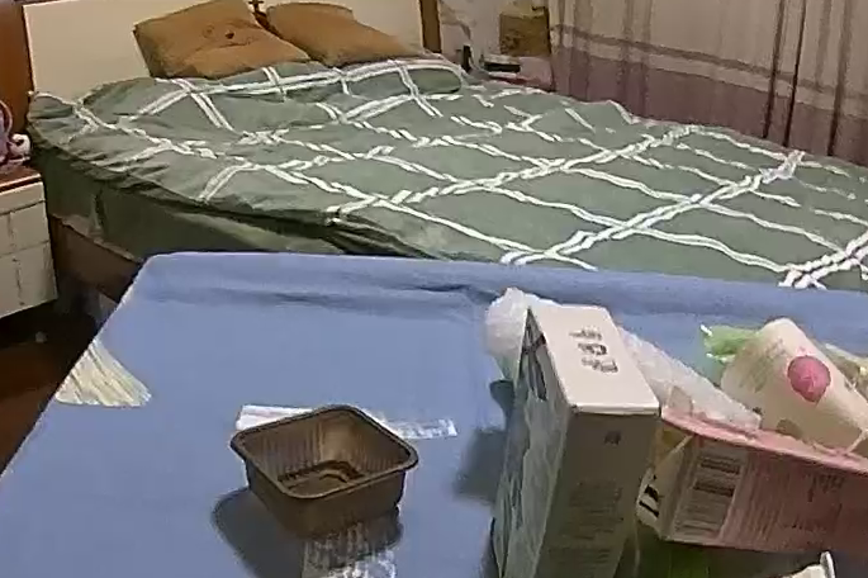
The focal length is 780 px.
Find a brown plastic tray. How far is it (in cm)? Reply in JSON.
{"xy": [319, 455], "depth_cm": 39.6}
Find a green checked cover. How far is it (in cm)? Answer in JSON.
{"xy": [412, 157], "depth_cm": 168.9}
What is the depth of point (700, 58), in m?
2.906
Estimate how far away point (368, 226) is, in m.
1.257
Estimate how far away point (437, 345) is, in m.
0.508
